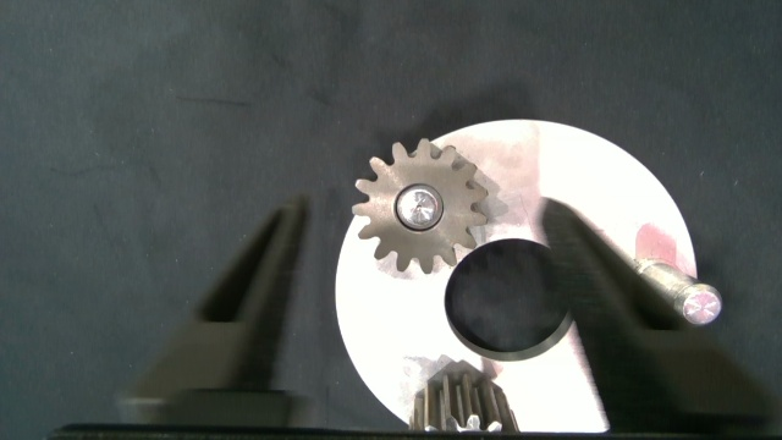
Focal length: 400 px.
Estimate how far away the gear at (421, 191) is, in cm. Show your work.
True size ≈ 3.6 cm
Endpoints: (415, 258), (426, 139)
Size in pixels = √((426 − 415)² + (258 − 139)²) = 120 px
Depth = focal length × true size ÷ size in pixels = 400 × 3.6 ÷ 120 = 12.0 cm
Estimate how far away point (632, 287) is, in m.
0.090
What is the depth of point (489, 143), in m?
0.145
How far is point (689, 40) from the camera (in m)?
0.141
